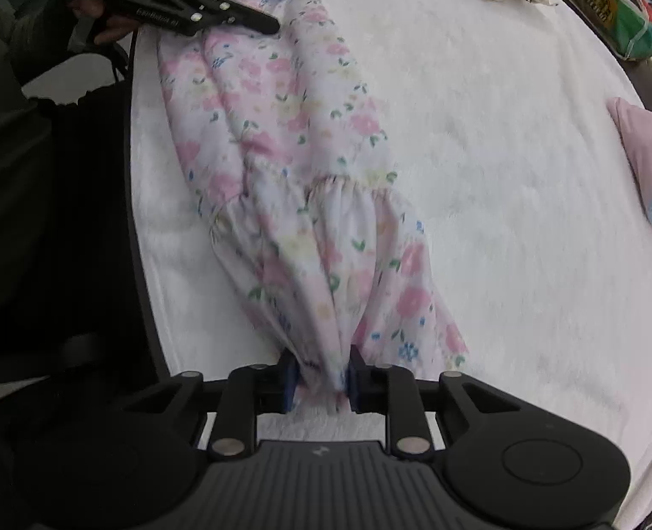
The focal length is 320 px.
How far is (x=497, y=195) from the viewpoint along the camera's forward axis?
198 millimetres

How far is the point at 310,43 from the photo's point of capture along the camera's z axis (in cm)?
17.9

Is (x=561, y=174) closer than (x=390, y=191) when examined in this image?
No

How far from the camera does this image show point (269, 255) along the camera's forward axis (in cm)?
14.0

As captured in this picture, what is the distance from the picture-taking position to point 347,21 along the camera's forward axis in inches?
8.48

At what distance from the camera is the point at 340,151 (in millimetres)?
155

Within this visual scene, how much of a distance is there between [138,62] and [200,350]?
239 mm

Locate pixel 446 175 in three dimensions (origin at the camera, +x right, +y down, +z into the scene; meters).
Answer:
(0.081, -0.061, 0.196)

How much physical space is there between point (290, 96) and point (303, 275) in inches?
4.76

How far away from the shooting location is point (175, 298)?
167 mm

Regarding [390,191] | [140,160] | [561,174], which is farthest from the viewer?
[561,174]

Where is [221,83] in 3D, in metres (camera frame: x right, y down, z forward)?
(-0.064, -0.112, 0.165)

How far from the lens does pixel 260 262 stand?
14.2 centimetres

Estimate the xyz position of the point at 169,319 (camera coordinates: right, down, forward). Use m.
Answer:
(-0.090, 0.031, 0.165)

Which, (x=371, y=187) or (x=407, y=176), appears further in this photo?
(x=407, y=176)

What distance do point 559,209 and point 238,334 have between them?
0.256 m

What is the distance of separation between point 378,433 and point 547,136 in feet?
0.927

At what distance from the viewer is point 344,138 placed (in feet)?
0.520

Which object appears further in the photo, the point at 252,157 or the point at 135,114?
the point at 135,114

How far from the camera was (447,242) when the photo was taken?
0.614 feet

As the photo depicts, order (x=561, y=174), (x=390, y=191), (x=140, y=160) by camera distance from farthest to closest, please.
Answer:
1. (x=561, y=174)
2. (x=140, y=160)
3. (x=390, y=191)

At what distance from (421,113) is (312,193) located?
0.392 feet

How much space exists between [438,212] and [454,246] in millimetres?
24
